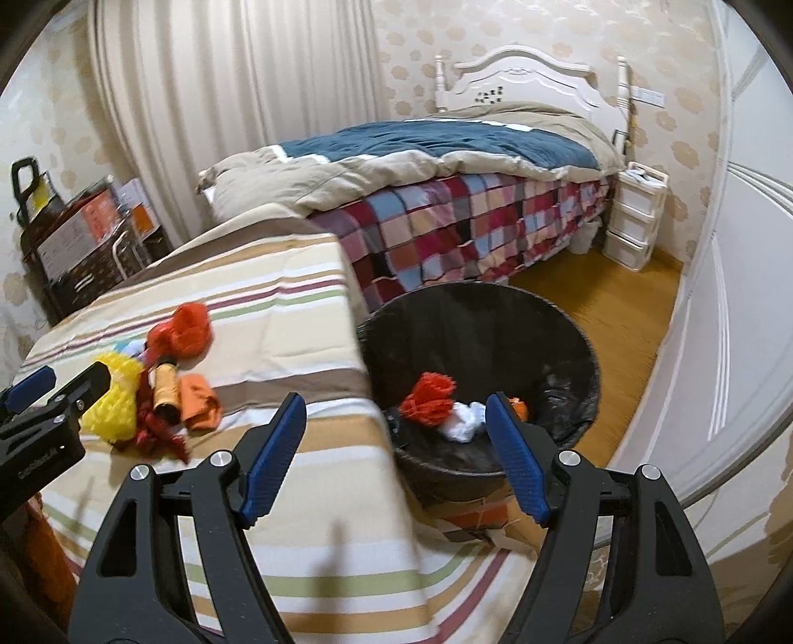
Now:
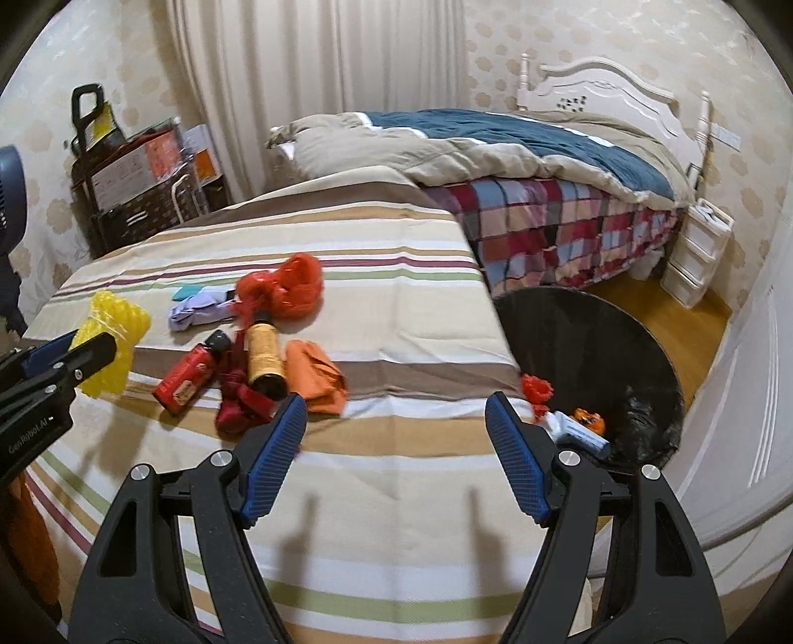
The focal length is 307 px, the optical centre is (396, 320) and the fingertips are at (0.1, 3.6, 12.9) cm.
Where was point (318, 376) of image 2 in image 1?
[196, 400]
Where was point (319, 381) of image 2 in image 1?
[197, 404]
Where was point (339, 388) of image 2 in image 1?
[213, 407]
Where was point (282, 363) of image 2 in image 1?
[177, 393]
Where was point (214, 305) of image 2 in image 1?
[136, 355]
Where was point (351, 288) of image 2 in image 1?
[236, 323]
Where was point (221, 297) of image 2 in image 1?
[140, 348]
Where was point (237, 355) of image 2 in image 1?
[145, 391]
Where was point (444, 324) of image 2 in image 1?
[300, 341]
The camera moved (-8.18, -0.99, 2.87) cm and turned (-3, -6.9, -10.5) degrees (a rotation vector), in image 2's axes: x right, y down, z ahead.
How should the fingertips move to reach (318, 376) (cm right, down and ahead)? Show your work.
Same point in image 1: (196, 400)
Lens distortion: too large to triangulate
Estimated depth ~ 16.8 cm
Right of the camera ~ -4.5 cm
Down from the camera ~ 3.2 cm
From the fingertips = (right, down, depth) - fingertips = (-4.5, 3.2, 16.8) - (0.1, 3.6, 12.9) = (-4.6, -0.4, 3.9) cm
Between the fingers? no
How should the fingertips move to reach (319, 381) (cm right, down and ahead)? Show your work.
Same point in image 1: (197, 404)
Lens distortion: too large to triangulate
Estimated depth ~ 16.5 cm
Right of the camera ~ -4.3 cm
Down from the camera ~ 3.4 cm
From the fingertips = (right, down, depth) - fingertips = (-4.3, 3.4, 16.5) - (0.1, 3.6, 12.9) = (-4.4, -0.2, 3.6) cm
Between the fingers? no
